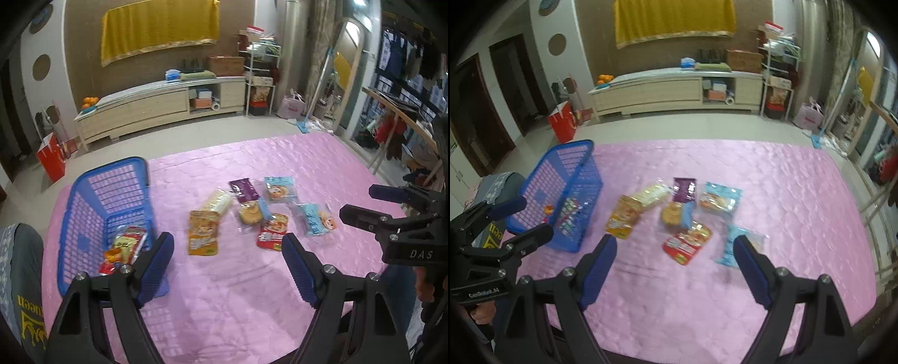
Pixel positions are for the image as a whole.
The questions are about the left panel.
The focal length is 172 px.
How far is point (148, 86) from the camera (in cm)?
126.0
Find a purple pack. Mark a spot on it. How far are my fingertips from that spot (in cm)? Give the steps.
Where the fingertips would meet: pixel (226, 232), depth ≈ 13.1 cm
Purple pack: pixel (244, 189), depth ≈ 41.1 cm
Forward = object depth - fingertip depth = 41.1 - 13.1 = 28.0 cm
Right of the fingertips ≈ 4.2 cm
Down from the fingertips ≈ -3.1 cm
Total distance = √(forward² + right² + down²) = √(28.0² + 4.2² + (-3.1)²) = 28.5 cm
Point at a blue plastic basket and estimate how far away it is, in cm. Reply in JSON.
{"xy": [107, 173], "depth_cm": 28.8}
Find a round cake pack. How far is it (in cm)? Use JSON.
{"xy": [250, 214], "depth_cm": 34.8}
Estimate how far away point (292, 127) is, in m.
1.60
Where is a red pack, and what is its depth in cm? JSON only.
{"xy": [273, 231], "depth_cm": 33.8}
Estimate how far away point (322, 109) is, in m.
1.80
